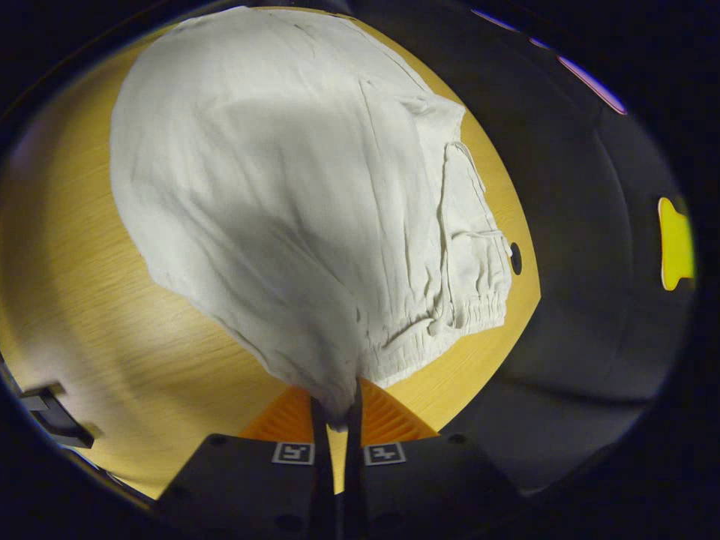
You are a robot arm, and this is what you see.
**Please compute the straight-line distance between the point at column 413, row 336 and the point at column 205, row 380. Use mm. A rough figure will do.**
144

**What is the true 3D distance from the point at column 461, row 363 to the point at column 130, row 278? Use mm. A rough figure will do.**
296

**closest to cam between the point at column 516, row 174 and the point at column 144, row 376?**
point at column 144, row 376

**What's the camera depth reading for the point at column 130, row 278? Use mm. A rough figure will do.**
80

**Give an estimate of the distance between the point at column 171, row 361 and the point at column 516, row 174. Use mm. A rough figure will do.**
600

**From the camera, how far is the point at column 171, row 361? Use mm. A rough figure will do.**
88

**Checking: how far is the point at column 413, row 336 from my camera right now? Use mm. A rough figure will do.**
171

